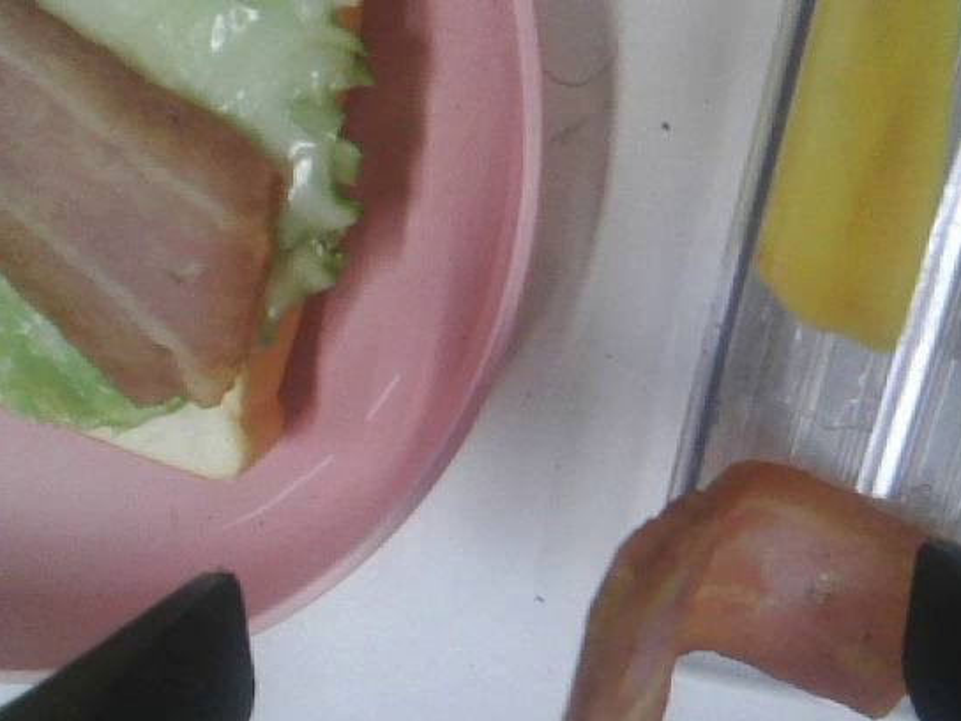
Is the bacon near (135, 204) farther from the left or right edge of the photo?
right

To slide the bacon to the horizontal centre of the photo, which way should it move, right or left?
right

